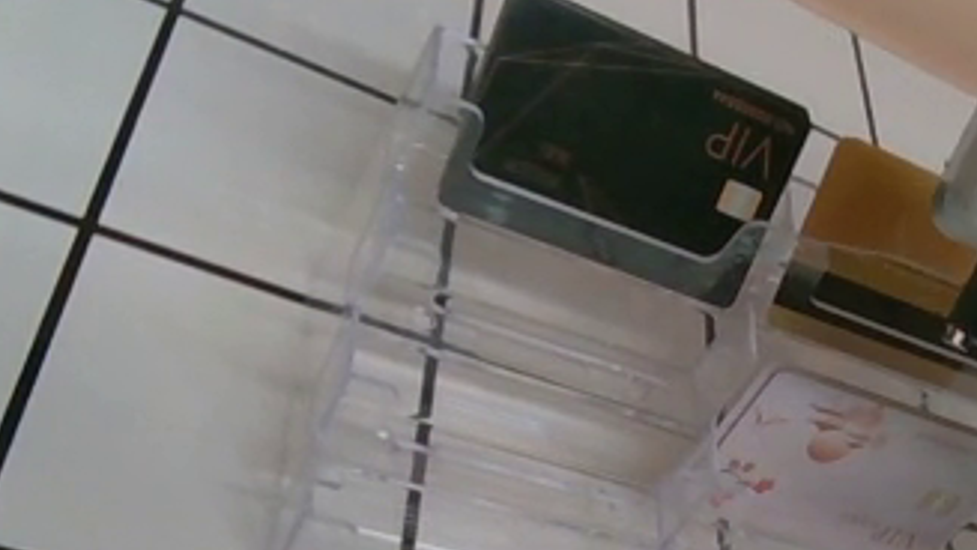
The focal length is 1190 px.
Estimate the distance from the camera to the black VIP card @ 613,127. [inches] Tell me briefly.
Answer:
11.1 inches from the camera.
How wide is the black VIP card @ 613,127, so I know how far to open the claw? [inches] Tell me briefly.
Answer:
About 2.1 inches.
